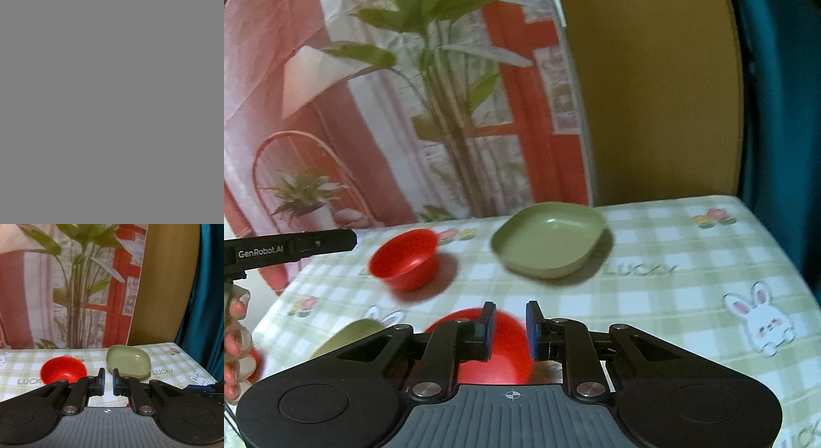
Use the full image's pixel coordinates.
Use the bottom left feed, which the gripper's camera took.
Operator: The teal curtain near (x=214, y=310) is how far from the camera?
Robot: ~46.1 cm
Operator: Give the depth of the green square plate near (x=128, y=362) relative to the camera.
Robot: ~43.7 cm
Operator: At what distance from the camera does the red bowl near (x=63, y=370) appear?
Robot: ~33.1 cm
Operator: Is the separation between the spot at pixel (x=208, y=294) and the camera under 20 cm? (Y/N)
Robot: N
Operator: Measure how much further back the spot at pixel (x=40, y=330) is relative to the spot at pixel (x=119, y=249).
Robot: ~6.9 cm
Operator: The spot at pixel (x=35, y=291) vs the spot at pixel (x=1, y=375): is the first one nearer the camera? (Y/N)
Robot: N
Operator: Estimate how far the red bowl near (x=63, y=370) lies from the green square plate near (x=128, y=362) in the physical scene.
Robot: ~21.7 cm
Operator: What's the length of the vector from the teal curtain near (x=214, y=310) to the spot at pixel (x=208, y=294)?
Robot: ~7.9 cm
